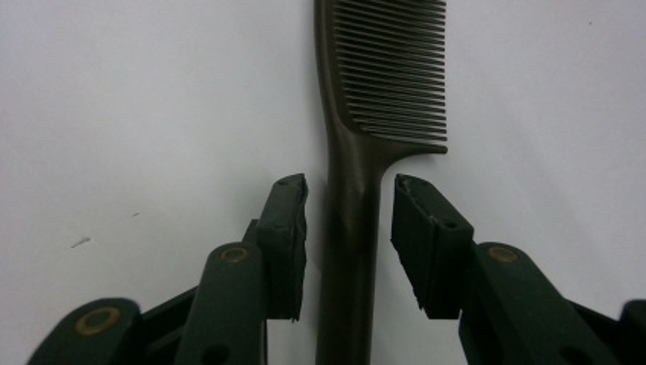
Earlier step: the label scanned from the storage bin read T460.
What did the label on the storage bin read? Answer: The storage bin's label read T460.
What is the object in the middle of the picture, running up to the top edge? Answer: It is a dark comb with a long handle.
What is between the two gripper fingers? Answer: The handle of the comb is between the two gripper fingers.
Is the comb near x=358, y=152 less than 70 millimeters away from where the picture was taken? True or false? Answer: false
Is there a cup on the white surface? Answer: No, there isn't.
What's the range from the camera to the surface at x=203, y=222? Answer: around 116 millimeters
